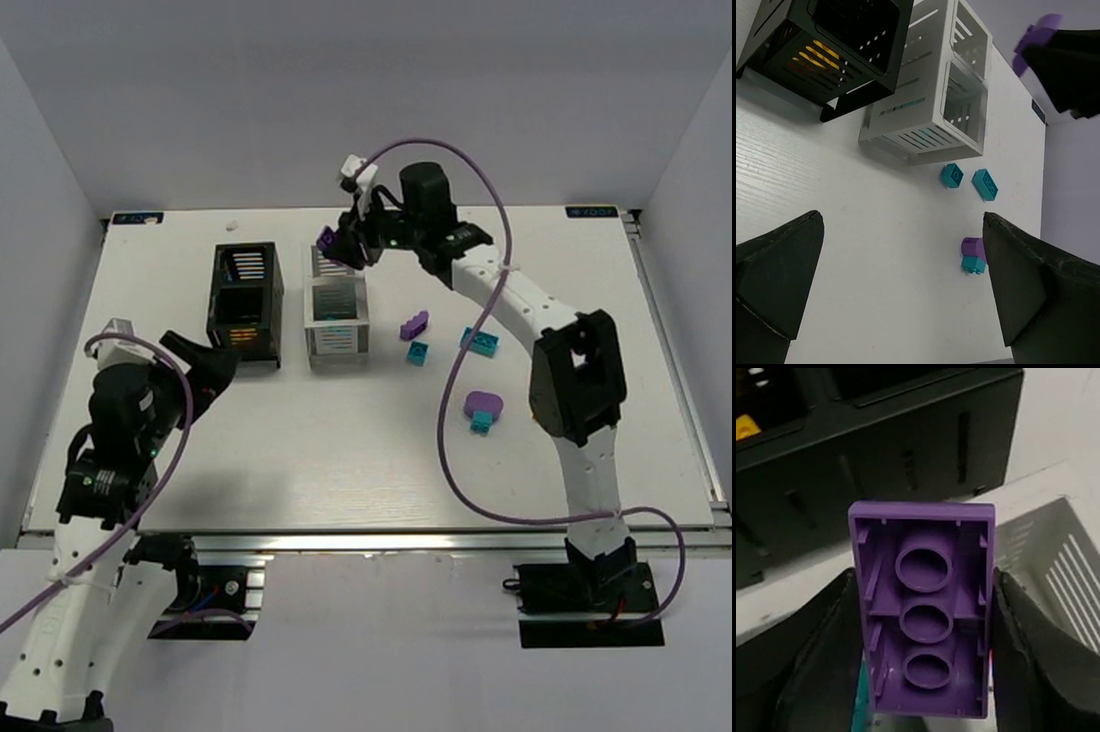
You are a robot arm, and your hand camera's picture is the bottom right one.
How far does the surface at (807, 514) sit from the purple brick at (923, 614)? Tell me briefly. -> Roughly 0.184 m.
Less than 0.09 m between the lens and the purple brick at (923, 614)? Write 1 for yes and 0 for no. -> 0
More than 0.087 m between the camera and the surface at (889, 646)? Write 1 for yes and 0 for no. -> 1
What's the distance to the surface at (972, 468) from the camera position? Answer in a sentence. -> The depth is 0.335 m.
